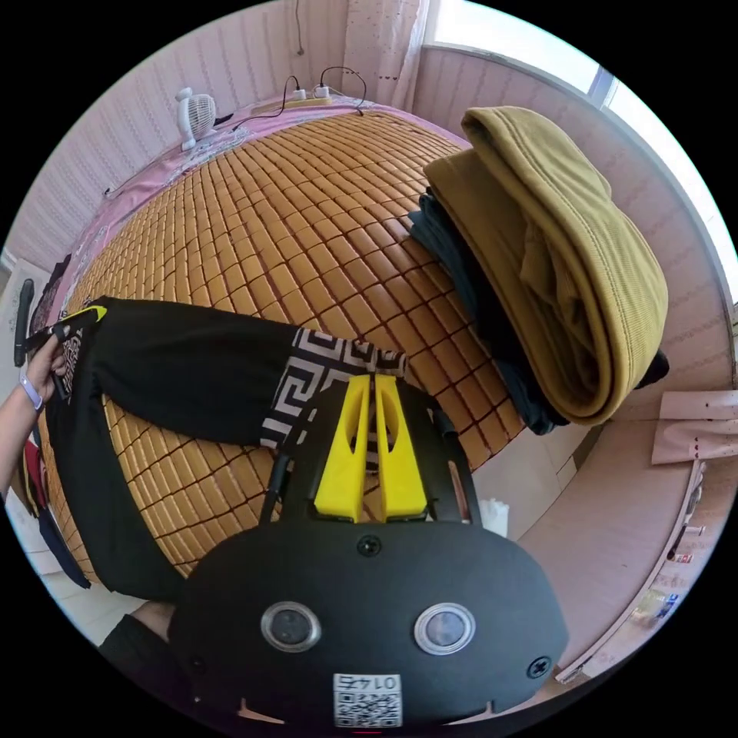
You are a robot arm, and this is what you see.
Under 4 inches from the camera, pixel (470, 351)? No.
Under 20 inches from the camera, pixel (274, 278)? Yes.
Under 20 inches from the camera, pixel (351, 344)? Yes.
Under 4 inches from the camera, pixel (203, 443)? No.
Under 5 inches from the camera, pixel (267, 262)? No.
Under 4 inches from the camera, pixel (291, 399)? No.
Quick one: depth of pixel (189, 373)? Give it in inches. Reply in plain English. About 7.1 inches from the camera.
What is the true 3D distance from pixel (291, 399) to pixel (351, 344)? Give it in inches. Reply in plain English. My estimate is 2.8 inches.
